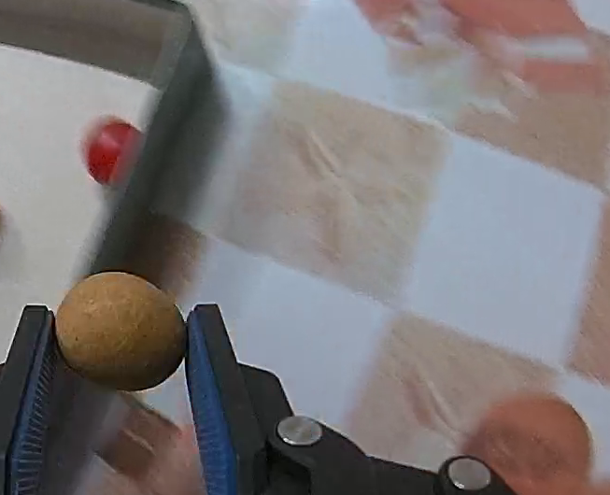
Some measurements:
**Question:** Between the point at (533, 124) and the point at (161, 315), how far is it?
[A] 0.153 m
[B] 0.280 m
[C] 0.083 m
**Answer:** A

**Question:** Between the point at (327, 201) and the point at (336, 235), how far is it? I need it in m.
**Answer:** 0.012 m

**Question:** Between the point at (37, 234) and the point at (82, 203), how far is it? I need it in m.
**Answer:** 0.021 m

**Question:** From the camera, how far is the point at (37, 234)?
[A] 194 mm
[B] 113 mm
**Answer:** A

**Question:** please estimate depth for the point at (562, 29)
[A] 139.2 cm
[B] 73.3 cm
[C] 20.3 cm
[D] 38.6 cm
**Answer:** C

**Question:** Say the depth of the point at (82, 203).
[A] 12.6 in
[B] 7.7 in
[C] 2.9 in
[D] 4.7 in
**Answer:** B

